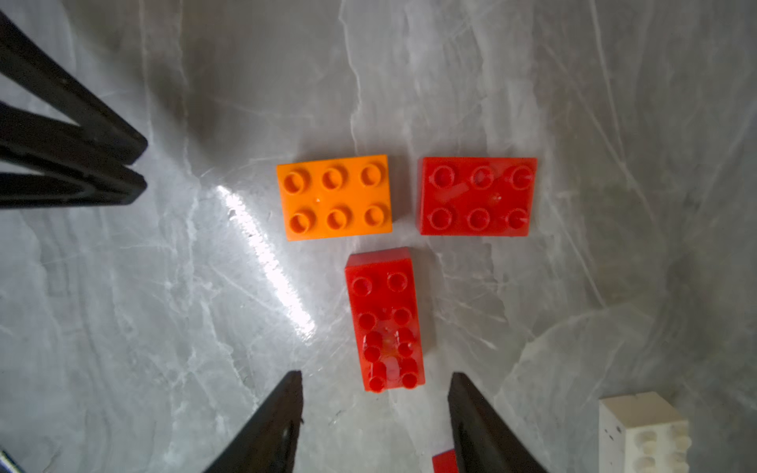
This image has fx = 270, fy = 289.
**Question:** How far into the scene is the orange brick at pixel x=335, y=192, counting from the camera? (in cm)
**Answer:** It's roughly 11.5 cm from the lens.

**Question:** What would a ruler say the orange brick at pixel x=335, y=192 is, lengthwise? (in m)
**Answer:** 0.047 m, roughly.

